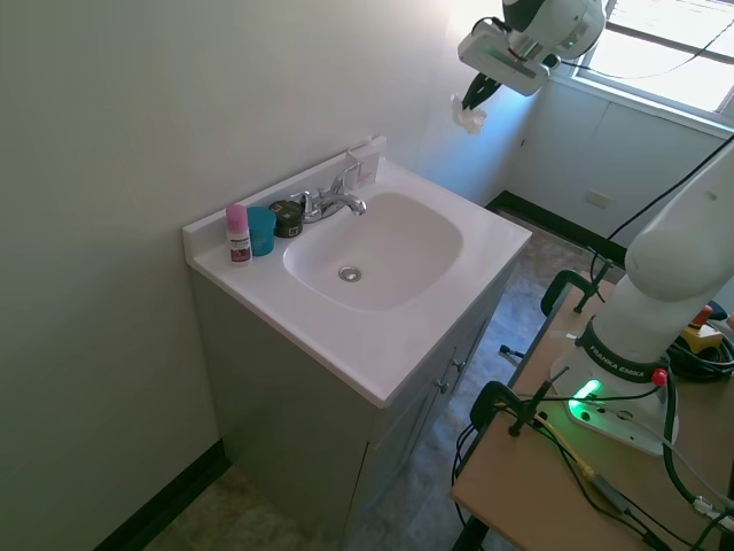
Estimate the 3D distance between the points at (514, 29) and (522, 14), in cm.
3.4
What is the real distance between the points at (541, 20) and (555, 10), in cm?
2.4
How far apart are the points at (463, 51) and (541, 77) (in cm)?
18.2
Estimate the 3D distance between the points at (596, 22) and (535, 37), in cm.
10.3
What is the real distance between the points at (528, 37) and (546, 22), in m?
0.04
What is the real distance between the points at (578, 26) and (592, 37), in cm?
3.4
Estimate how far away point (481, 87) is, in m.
0.98
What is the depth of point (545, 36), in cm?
76.2
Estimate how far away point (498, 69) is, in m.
0.94
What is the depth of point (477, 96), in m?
1.00
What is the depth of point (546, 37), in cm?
76.4
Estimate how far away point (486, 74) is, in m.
0.95
